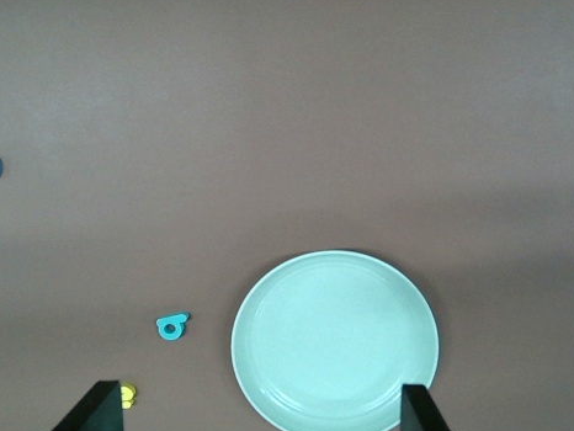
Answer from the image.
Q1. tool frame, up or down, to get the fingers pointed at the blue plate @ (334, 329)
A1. down

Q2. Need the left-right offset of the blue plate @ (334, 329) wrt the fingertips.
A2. right 5.0 cm

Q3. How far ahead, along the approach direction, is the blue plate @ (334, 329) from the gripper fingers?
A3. approximately 30.3 cm

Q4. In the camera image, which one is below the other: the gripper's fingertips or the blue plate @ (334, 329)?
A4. the gripper's fingertips

